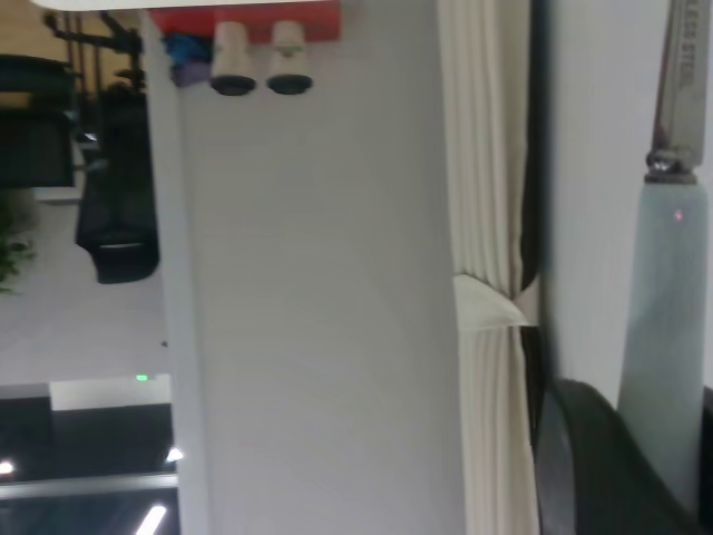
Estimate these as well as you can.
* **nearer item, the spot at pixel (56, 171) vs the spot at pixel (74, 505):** the spot at pixel (56, 171)
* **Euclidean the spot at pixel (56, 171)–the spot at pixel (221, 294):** 1.9 m
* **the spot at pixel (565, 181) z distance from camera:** 1.1 m
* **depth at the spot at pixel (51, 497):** 4.1 m
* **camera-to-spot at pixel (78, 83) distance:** 3.0 m
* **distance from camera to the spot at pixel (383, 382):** 1.5 m
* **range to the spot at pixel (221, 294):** 1.5 m
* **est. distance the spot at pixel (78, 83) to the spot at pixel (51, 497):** 2.5 m
